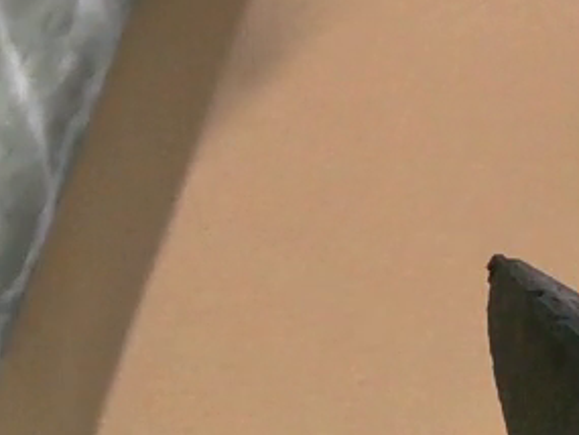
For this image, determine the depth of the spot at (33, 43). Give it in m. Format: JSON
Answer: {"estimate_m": 0.223}
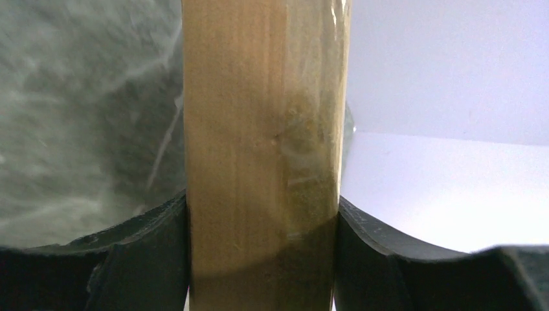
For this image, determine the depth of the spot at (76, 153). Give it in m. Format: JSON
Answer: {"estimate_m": 0.188}
